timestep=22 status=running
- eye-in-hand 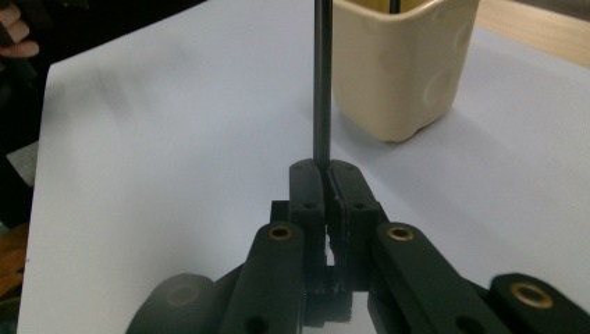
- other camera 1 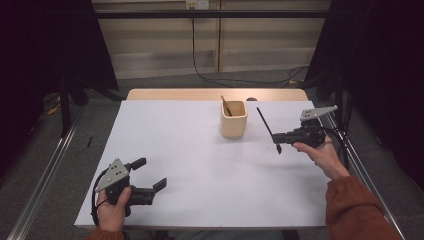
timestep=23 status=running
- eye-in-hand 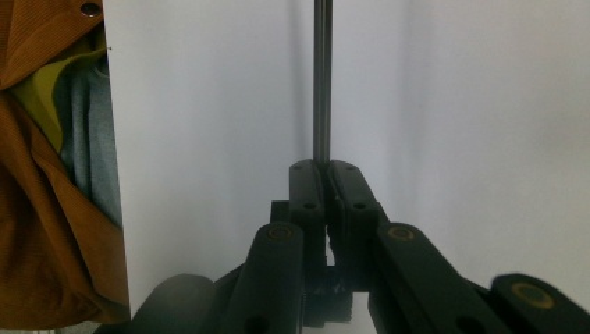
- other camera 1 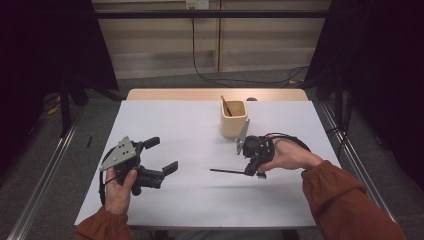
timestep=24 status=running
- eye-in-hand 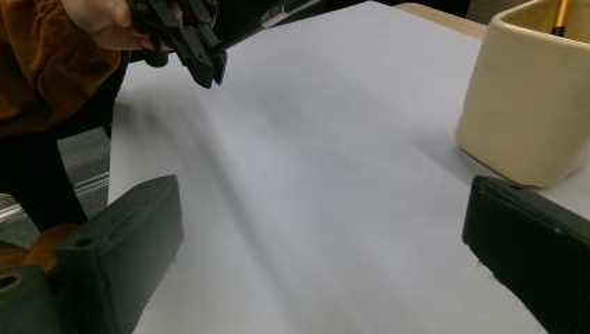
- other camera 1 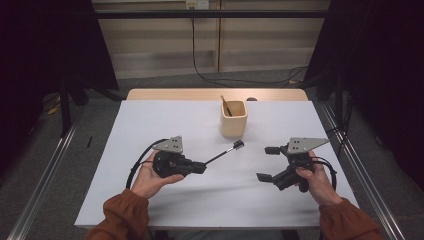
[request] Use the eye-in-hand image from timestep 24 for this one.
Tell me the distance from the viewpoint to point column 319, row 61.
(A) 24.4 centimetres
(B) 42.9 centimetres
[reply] (B)
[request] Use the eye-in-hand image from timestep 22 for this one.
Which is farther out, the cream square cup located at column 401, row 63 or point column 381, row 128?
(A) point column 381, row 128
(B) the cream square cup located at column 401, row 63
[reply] (A)
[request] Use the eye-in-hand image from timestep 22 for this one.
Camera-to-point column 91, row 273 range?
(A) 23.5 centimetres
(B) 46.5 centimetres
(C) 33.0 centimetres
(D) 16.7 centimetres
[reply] (A)
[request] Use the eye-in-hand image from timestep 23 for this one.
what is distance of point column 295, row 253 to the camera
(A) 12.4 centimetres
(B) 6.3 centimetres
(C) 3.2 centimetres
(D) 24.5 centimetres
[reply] (B)
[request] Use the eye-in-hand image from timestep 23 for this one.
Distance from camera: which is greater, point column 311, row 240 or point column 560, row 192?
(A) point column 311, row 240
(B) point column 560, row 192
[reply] (B)
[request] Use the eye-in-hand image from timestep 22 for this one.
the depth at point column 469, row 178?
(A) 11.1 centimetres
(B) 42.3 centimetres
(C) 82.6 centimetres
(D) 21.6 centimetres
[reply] (D)
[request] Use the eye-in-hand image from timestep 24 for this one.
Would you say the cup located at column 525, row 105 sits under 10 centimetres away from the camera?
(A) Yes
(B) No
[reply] (B)
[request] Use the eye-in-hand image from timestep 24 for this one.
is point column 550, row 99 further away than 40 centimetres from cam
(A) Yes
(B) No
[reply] (B)
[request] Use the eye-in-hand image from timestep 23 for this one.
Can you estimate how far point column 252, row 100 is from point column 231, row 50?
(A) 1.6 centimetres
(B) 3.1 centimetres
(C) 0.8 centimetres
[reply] (B)
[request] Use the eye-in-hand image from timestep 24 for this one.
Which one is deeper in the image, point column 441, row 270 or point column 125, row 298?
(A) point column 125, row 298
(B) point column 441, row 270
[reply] (B)
